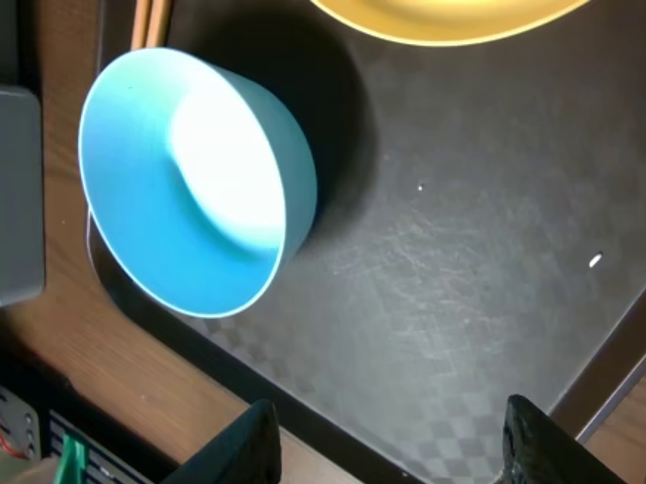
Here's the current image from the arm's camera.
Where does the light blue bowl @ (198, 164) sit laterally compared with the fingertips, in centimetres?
10.1cm left
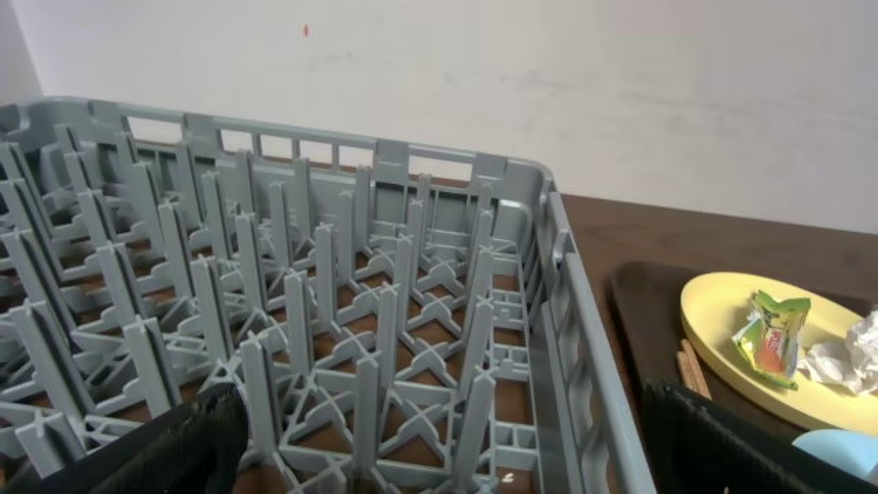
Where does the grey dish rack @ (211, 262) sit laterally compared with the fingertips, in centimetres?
13.2cm left
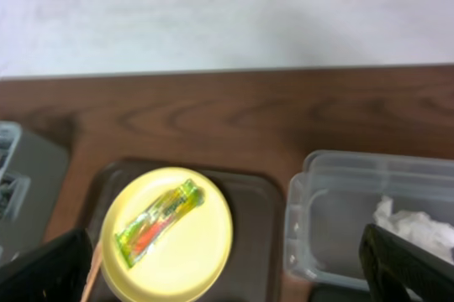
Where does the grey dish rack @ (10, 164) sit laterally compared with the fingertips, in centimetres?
28.7cm left
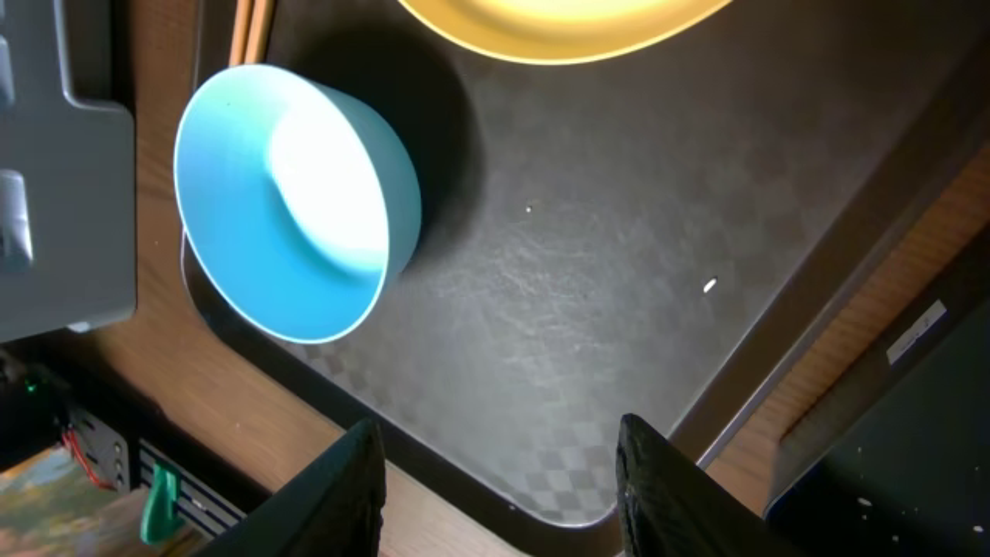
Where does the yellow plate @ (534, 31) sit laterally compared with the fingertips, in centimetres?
1.6cm right
